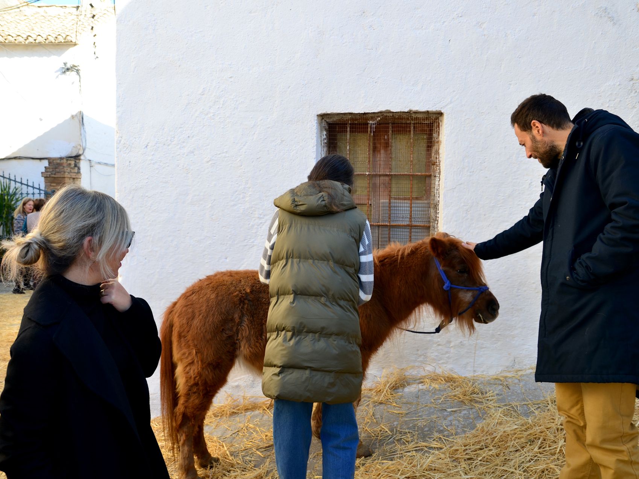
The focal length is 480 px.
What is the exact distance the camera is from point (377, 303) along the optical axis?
369 centimetres

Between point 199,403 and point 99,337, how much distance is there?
206 centimetres

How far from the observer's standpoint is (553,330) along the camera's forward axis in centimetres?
243

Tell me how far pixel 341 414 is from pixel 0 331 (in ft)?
26.5

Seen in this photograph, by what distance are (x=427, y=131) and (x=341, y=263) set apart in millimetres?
2906

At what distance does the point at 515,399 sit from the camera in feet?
14.2

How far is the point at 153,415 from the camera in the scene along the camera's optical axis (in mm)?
4893

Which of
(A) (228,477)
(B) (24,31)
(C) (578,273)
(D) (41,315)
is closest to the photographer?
(D) (41,315)

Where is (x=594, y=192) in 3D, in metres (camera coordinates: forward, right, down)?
(2.30, 1.32, -0.22)

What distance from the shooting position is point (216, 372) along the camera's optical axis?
3.50 meters

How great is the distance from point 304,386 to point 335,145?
3148 mm

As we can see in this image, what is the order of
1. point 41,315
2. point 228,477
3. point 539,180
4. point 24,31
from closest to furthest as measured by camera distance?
point 41,315 → point 228,477 → point 539,180 → point 24,31

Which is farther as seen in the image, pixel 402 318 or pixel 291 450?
pixel 402 318

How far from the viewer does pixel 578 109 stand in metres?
4.44

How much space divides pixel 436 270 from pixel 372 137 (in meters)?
1.83

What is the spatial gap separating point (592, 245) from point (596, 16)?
10.4ft

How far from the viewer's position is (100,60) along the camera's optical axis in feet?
59.3

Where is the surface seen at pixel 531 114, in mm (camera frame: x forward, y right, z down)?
(2536, 1122, -662)

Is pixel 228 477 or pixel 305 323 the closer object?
pixel 305 323

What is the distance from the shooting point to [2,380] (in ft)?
19.6

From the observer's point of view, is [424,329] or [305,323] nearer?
[305,323]

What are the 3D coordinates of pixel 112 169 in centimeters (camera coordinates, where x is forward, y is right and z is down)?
(1979, -855, -291)

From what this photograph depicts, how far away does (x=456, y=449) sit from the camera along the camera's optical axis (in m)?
3.67
